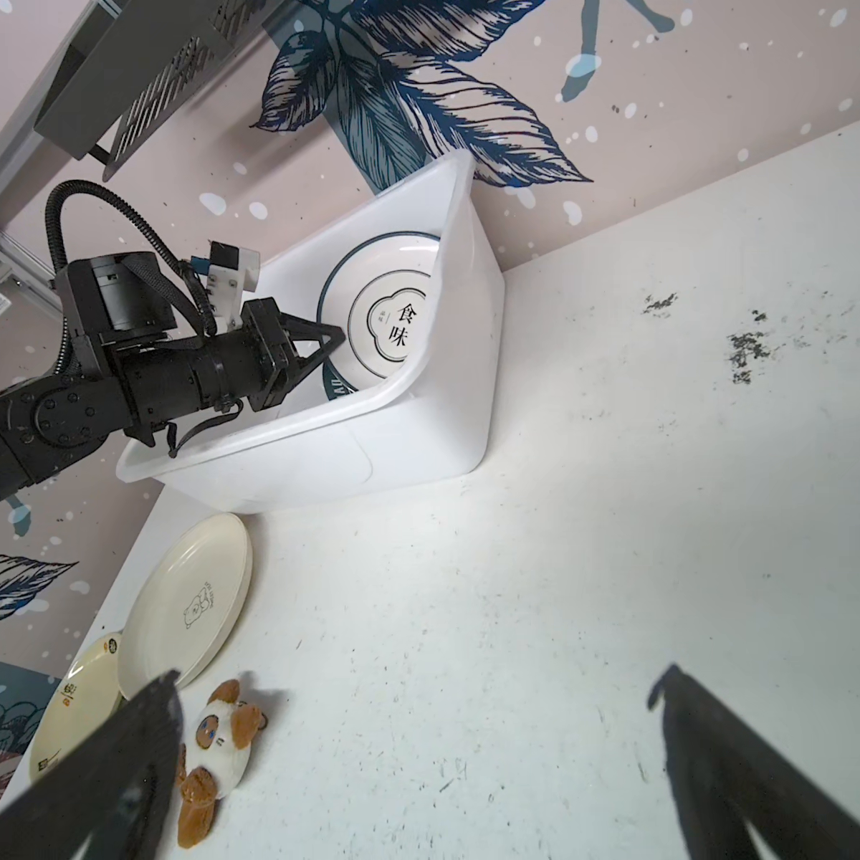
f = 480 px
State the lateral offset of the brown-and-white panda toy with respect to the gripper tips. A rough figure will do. 15 centimeters left
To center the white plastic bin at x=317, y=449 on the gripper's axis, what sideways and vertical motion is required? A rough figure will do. 9 centimeters left, then 12 centimeters down
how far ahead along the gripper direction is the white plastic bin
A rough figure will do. ~30 centimeters
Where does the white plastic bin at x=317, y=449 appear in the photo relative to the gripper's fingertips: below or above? above
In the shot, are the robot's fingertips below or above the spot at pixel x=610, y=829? above
